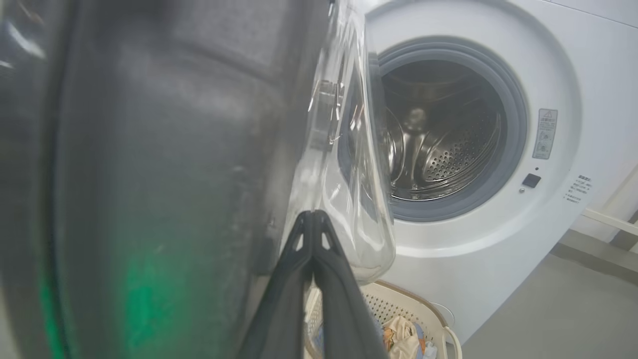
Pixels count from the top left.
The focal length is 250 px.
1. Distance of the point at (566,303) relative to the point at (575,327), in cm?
11.4 centimetres
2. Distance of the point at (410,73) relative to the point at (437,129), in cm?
11.5 centimetres
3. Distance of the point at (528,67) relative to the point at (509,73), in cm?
2.5 centimetres
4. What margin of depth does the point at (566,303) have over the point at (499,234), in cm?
37.2 centimetres
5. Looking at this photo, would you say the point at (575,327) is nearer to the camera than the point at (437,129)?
Nope
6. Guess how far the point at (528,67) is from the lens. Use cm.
35.0 centimetres
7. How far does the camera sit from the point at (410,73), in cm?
41.1 centimetres
